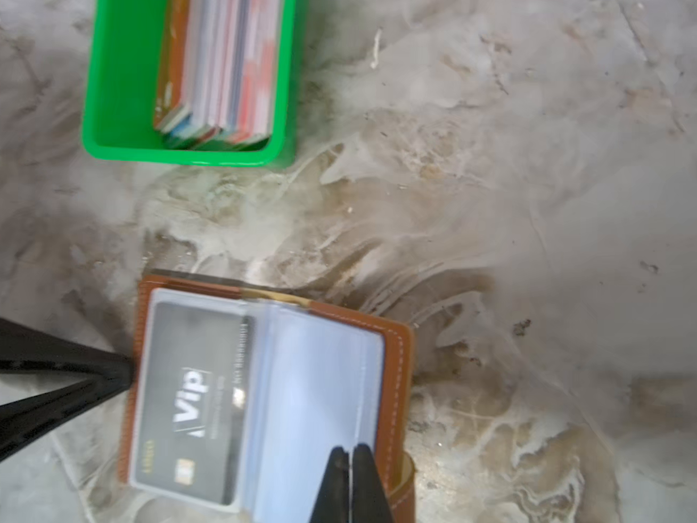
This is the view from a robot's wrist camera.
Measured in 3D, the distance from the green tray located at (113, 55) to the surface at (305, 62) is ninety millimetres.
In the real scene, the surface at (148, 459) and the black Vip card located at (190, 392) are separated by forty-one millimetres, point to point.
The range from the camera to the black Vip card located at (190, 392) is one hundred seventy-eight millimetres.
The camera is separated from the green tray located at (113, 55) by one hundred sixty-eight millimetres.
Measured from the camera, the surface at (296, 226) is one hundred eighty-four millimetres away.
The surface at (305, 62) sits one hundred eighty-eight millimetres from the camera.
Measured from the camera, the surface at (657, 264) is one hundred fifty-five millimetres away.
